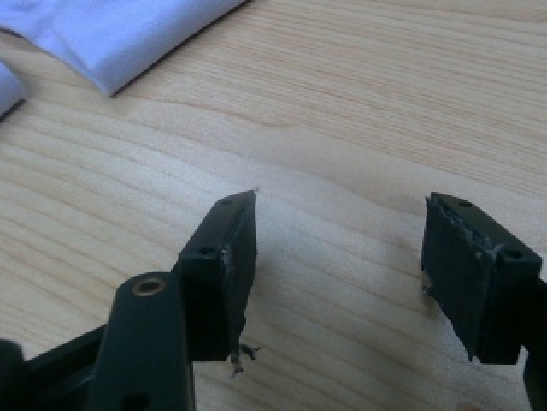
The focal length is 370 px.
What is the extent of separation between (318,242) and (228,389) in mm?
47

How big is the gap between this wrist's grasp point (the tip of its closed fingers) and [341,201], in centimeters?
1.2

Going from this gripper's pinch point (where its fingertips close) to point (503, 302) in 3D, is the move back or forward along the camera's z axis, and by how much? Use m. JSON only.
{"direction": "back", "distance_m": 0.046}

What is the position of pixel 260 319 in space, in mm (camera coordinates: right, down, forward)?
(-3, 32, 105)

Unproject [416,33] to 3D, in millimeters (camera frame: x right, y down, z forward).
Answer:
(61, -73, 152)

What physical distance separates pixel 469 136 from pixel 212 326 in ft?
0.359

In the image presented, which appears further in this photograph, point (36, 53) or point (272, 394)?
point (36, 53)

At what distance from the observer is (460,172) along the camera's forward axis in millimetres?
120

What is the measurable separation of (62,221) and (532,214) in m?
0.150

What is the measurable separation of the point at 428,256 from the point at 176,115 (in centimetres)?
10.1

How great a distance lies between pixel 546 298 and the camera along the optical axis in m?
0.061

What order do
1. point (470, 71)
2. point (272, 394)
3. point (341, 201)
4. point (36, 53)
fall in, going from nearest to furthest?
point (272, 394), point (341, 201), point (470, 71), point (36, 53)

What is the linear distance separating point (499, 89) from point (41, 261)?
169 millimetres

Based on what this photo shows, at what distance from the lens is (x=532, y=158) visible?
12.0cm

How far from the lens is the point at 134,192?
128mm

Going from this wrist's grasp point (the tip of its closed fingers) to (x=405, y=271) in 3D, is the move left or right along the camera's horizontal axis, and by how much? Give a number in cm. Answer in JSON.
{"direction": "right", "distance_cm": 2.1}

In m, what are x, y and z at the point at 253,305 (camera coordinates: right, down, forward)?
(-0.005, 0.028, 0.106)

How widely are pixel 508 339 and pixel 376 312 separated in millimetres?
39

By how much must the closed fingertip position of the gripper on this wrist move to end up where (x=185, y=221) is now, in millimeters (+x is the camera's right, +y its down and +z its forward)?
(-46, -1, 10)

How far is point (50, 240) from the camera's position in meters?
0.122

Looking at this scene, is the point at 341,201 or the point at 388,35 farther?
the point at 388,35

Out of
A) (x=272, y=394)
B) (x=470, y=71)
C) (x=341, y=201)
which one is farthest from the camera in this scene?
(x=470, y=71)

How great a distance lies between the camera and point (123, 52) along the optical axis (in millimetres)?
141

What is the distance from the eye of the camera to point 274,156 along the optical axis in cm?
12.9

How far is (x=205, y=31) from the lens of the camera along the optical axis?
6.38 inches

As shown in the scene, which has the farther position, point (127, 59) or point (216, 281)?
point (127, 59)

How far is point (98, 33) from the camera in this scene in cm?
14.3
